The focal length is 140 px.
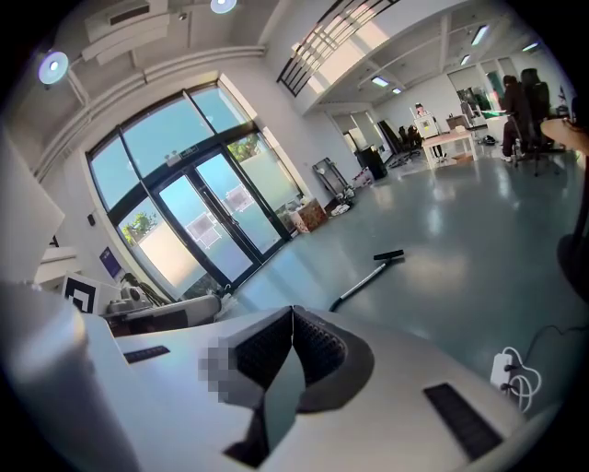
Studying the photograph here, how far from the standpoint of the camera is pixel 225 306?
211.3 cm

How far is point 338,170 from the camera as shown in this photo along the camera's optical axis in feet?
11.212

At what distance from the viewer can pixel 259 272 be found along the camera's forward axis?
2.569 metres

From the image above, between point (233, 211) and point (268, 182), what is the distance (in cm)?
100.9

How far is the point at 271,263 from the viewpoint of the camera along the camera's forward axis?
8.514 feet

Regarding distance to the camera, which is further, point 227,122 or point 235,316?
point 227,122

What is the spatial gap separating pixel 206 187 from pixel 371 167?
4543mm

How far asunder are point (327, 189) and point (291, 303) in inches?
109.57

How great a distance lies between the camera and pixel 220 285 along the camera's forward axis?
2368mm

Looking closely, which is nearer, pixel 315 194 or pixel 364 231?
pixel 364 231

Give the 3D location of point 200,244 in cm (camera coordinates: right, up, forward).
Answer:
(-170.0, -11.5, 221.3)

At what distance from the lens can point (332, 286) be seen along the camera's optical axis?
4.077 feet

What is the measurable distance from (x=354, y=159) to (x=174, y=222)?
16.173 feet

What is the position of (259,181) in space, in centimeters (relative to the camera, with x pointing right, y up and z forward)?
(-75.6, 121.8, 277.6)

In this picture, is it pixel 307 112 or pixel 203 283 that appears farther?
pixel 307 112

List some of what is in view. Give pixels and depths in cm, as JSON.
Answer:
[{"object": "wand", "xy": [360, 282], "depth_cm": 104.9}]

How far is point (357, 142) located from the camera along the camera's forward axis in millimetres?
4389

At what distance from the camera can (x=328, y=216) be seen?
9.770ft
